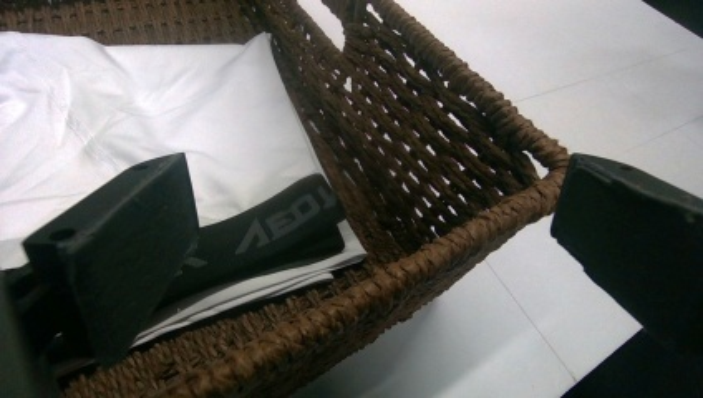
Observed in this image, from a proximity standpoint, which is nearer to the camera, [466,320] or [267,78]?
[466,320]

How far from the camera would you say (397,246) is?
0.228m

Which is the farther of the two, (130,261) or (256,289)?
(256,289)

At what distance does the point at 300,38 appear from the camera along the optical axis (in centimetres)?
25.4

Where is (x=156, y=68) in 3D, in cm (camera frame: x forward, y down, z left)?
(26.8, -9.8, 14.6)

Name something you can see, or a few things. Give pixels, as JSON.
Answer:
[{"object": "black band", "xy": [274, 228]}]

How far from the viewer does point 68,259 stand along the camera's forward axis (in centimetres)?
5.1

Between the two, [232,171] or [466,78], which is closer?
[466,78]

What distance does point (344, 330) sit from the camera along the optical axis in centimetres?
8.4

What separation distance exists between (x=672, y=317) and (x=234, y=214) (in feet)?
0.612

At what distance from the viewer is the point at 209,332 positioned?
17.9 cm

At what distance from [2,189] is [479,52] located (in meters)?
0.408

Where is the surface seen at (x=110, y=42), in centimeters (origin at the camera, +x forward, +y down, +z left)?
(28.6, -12.6, 19.4)

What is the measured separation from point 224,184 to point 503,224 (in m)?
0.164

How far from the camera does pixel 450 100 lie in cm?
16.0

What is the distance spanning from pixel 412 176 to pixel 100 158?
0.185 metres

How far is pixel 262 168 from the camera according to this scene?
0.227m

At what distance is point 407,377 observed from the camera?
0.188 m
